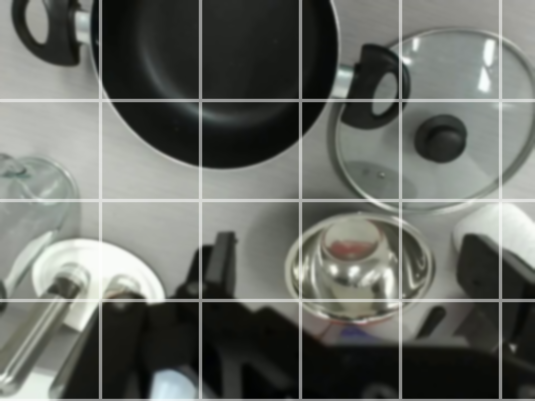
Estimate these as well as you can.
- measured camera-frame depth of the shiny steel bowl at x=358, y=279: 61.5 cm.
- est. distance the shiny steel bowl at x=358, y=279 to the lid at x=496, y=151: 25.8 cm.
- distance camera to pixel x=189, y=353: 11.7 cm.
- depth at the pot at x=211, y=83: 51.2 cm.
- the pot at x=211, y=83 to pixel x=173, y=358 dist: 44.2 cm.
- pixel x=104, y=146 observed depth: 56.9 cm.
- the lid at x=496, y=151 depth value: 52.5 cm.
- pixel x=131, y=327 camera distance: 10.0 cm.
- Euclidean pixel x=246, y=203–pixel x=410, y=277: 25.6 cm.
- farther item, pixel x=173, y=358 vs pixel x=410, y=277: Pixel x=410, y=277.
